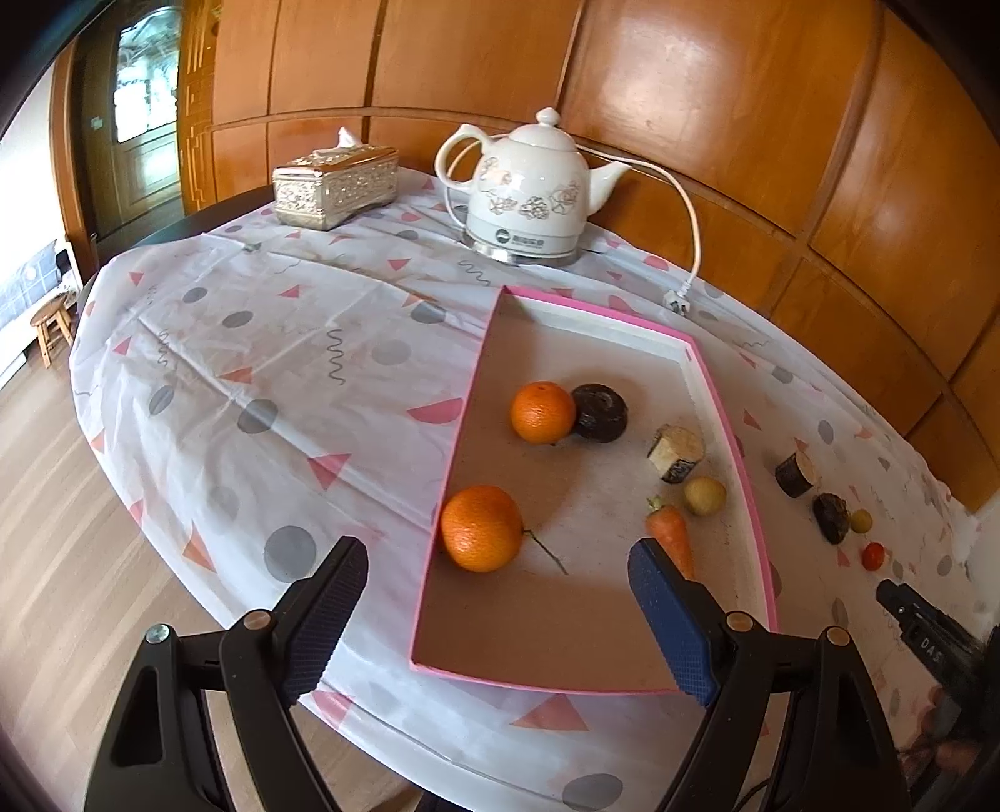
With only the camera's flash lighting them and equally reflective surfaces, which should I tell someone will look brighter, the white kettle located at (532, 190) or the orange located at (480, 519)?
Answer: the orange
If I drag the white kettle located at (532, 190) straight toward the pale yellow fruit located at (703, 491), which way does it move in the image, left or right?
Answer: right
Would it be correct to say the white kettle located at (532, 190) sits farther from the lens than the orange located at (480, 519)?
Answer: yes
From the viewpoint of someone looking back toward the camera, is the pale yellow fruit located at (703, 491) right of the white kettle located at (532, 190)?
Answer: no
